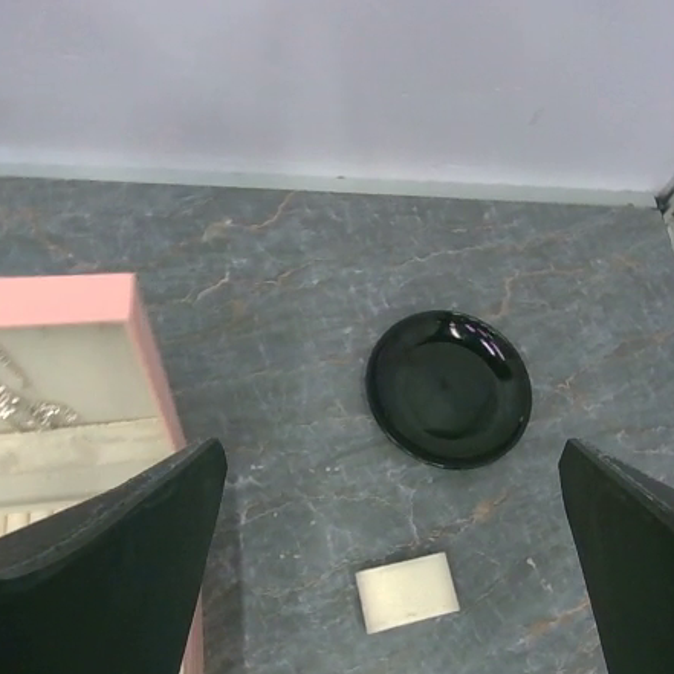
(1) Should a hand pushing the round black disc toward the gripper rest on its left side, camera's view?
Solution: no
(2) Should an alarm that triggers when the round black disc is right of the gripper in the camera view stay silent?
Solution: no
(3) Sharing only one half of the picture, left or right, which half would mostly leave out the pink box @ 57,359?
Solution: right
